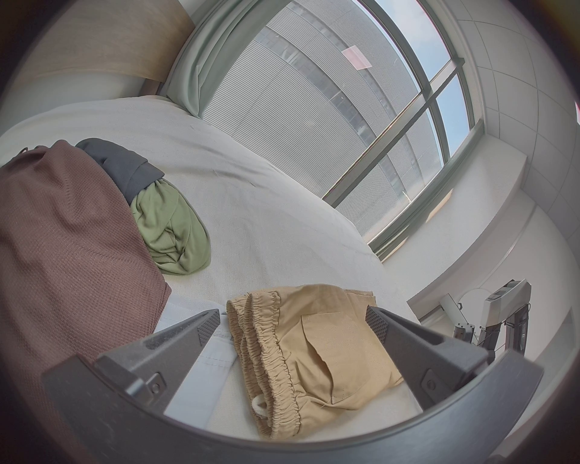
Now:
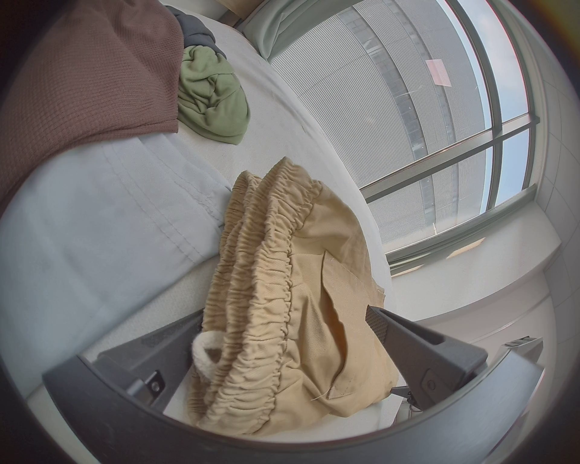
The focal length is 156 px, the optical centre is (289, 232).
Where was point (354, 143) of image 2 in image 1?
[303, 160]
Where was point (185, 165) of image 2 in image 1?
[192, 314]
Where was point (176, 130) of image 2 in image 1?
[170, 291]
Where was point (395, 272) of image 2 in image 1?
[384, 255]
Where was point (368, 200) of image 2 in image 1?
[336, 204]
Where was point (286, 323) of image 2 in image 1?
[290, 379]
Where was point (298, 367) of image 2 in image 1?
[305, 394]
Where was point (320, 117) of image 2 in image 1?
[264, 149]
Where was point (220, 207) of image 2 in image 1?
[225, 327]
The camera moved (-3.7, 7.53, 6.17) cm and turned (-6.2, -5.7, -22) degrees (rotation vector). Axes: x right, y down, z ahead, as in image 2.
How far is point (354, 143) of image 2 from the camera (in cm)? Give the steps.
Match in image 1: (303, 160)
Lens distortion: too large to triangulate
Depth by eye ≈ 105.3 cm
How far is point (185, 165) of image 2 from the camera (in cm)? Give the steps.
Match in image 1: (192, 314)
Lens distortion: too large to triangulate
Depth by eye ≈ 9.1 cm
